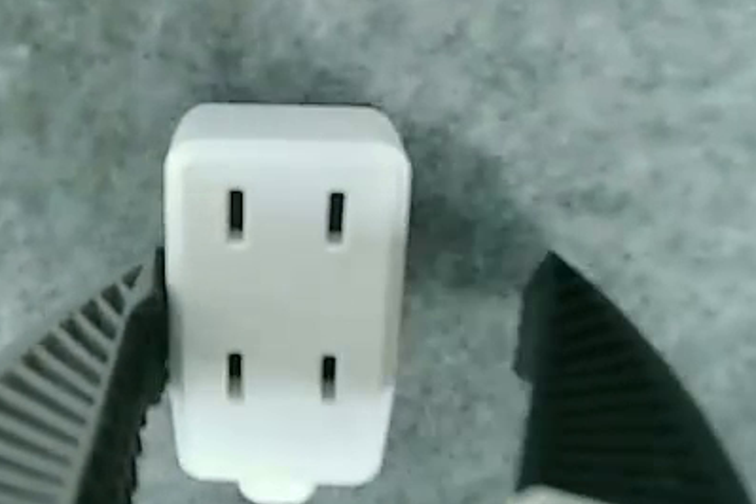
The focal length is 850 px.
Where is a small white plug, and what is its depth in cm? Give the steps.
Position in the image: (287, 199)
Endpoints: (171, 305), (400, 305)
Apparent size = 400 - 171 = 229 px
Physical size ≈ 2.8 cm
Distance = focal length × physical size / apparent size = 850 × 2.8 / 229 = 10.4 cm
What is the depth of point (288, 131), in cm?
10.2
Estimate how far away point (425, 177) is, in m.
0.122
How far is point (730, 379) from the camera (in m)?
0.128
